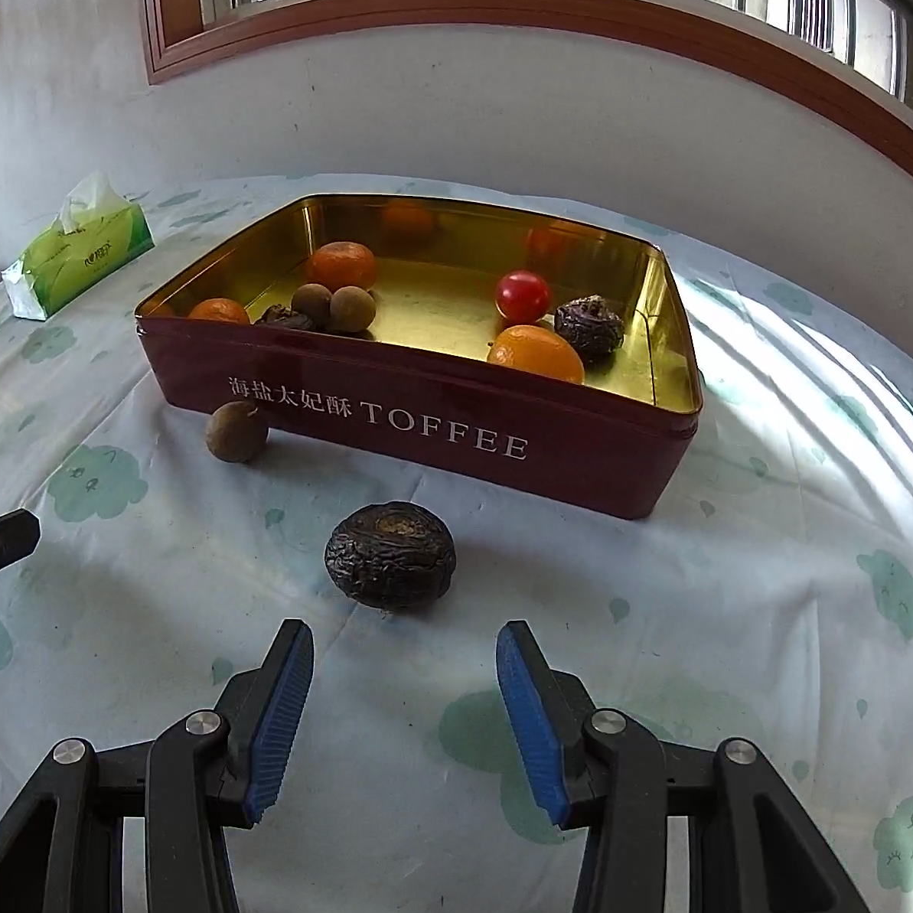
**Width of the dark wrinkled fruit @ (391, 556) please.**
Side to side, the width of the dark wrinkled fruit @ (391, 556) is about 1.4 inches.

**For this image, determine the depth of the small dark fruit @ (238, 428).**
The range from the camera to the small dark fruit @ (238, 428) is 6.7 inches.

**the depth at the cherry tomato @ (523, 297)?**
The depth at the cherry tomato @ (523, 297) is 8.8 inches.

